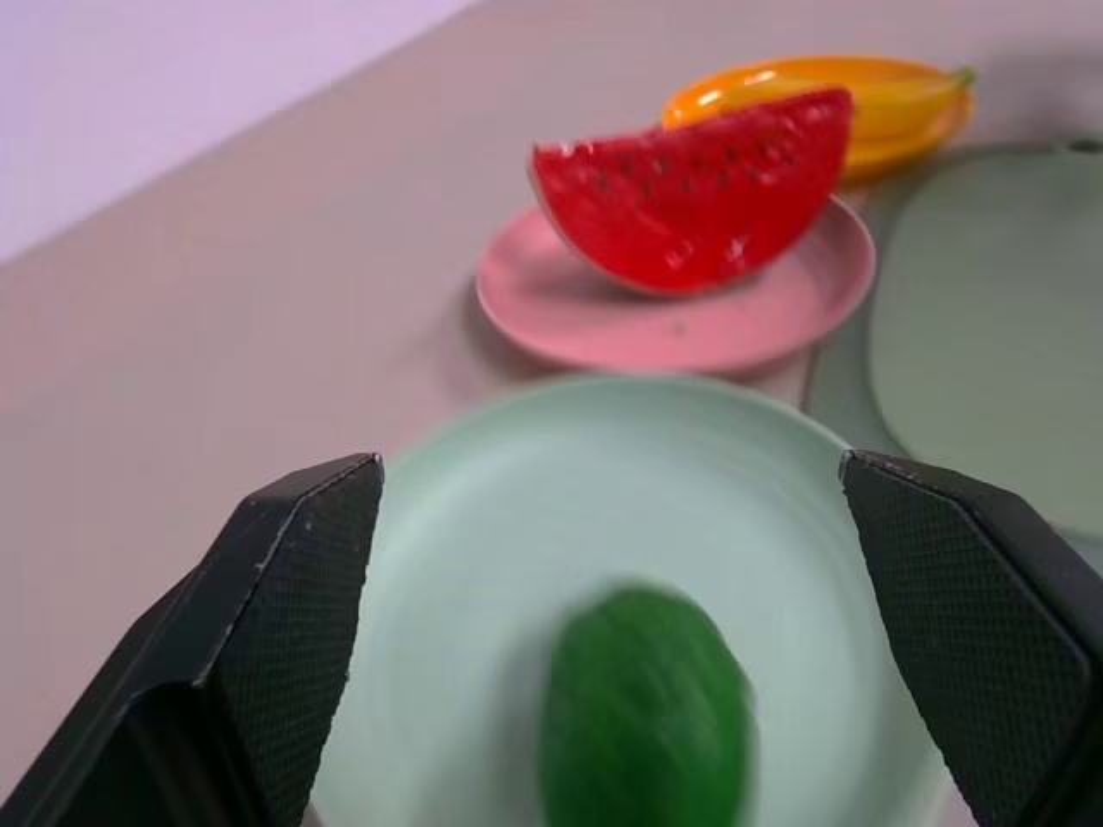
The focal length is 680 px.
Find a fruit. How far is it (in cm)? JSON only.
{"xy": [645, 727], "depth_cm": 14.3}
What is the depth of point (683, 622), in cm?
16.3
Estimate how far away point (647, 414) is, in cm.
26.1
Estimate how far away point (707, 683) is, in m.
0.15
